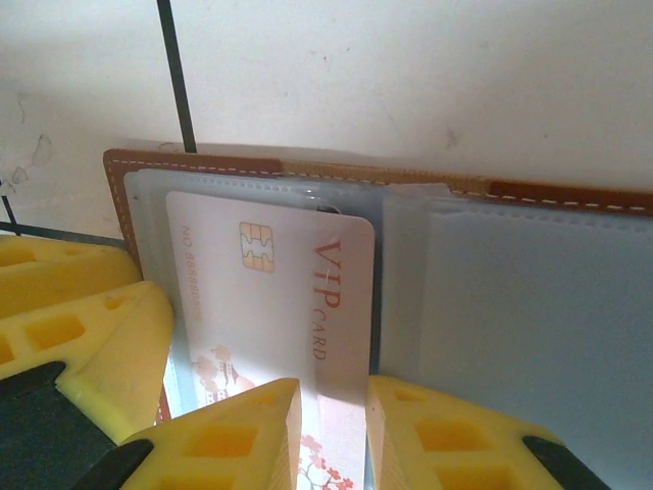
Camera-to-spot at (x=430, y=228) range, in cm? Return JSON. Answer: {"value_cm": 7.3}
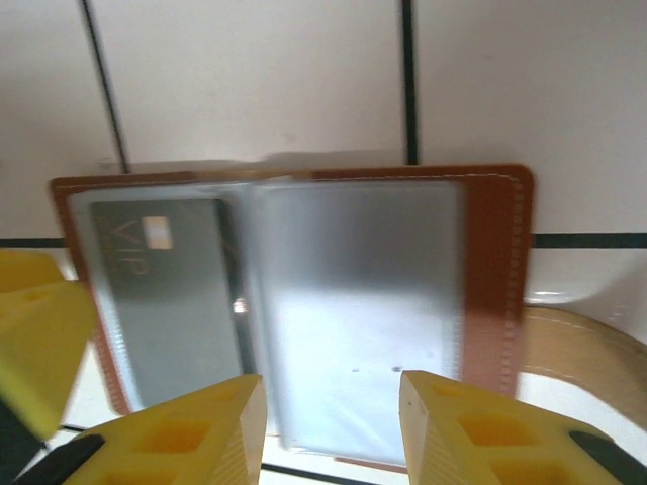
Camera-to-spot at (x=417, y=128) range, in cm? Return JSON. Answer: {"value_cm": 10.8}
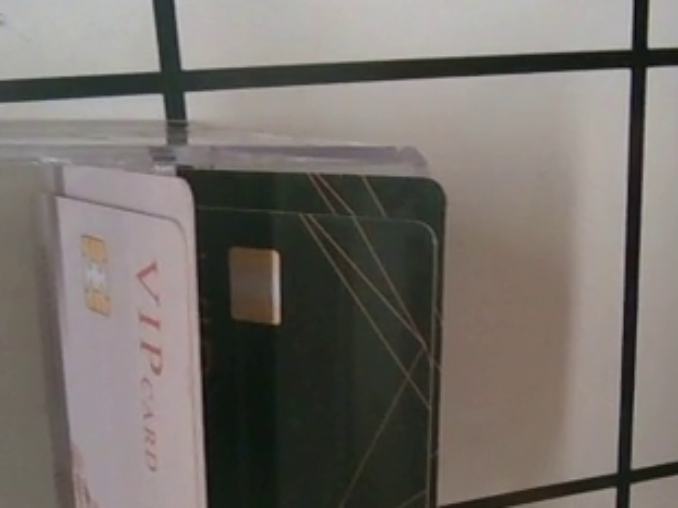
Camera-to-spot at (x=319, y=400) range, in cm? Return JSON. Answer: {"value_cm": 12.4}
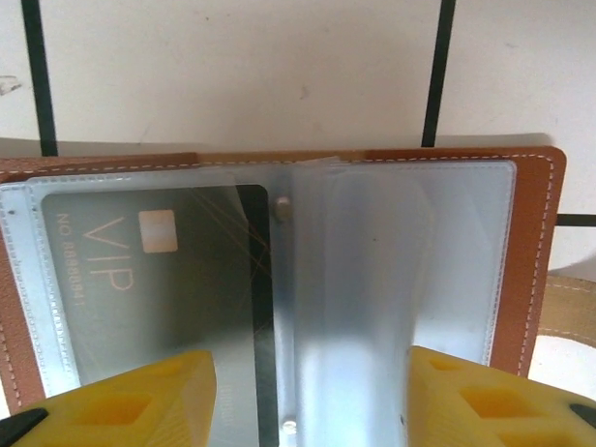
Camera-to-spot at (x=184, y=355) range, in cm? Return JSON. Answer: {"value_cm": 8.5}
